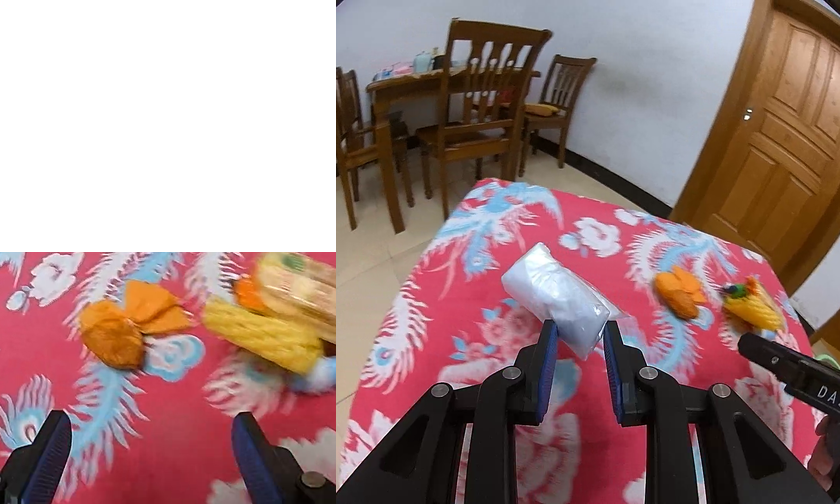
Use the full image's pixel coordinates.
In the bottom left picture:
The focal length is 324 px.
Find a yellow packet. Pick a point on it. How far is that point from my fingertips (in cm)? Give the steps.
Where the fingertips would meet: pixel (155, 423), depth ≈ 12.9 cm
Yellow packet: pixel (261, 328), depth ≈ 13.2 cm
Forward = object depth - fingertip depth = 13.2 - 12.9 = 0.3 cm
Right of the fingertips ≈ 4.5 cm
Down from the fingertips ≈ -3.9 cm
Distance = √(forward² + right² + down²) = √(0.3² + 4.5² + (-3.9)²) = 6.0 cm
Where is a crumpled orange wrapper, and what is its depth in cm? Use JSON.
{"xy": [129, 322], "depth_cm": 20.9}
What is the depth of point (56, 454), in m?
0.099
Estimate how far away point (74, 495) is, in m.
0.164
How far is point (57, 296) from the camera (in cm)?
27.4
